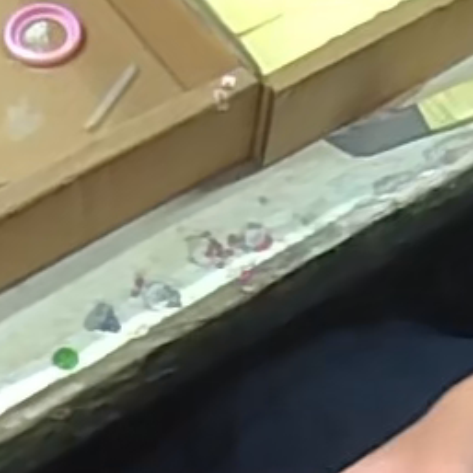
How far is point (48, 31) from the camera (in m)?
0.529
